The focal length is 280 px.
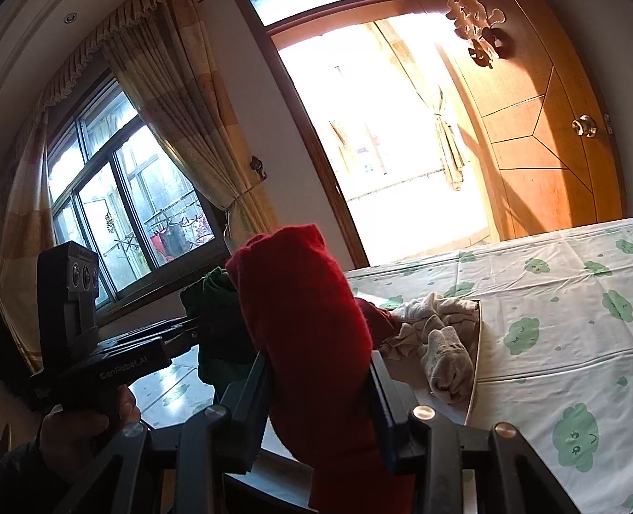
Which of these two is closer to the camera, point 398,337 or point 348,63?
point 398,337

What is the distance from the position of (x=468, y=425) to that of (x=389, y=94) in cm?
301.2

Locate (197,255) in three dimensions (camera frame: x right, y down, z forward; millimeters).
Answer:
(-649, -16, 1456)

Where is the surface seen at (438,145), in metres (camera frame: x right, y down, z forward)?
(1.223, -1.160, 2.540)

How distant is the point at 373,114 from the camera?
2.597 metres

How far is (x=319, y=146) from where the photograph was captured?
123.3 cm

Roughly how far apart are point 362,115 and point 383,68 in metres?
0.611

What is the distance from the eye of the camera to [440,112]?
2.460 m

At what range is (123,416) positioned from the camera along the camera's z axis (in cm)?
14.7

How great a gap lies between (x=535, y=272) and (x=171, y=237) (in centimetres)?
169.7

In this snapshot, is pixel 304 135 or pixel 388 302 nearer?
pixel 388 302

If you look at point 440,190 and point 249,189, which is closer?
point 249,189

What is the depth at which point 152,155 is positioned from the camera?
1.399 meters

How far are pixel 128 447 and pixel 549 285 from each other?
468 mm

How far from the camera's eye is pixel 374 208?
272.2 centimetres

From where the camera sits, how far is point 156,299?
4.919ft

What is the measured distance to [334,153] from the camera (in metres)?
1.878
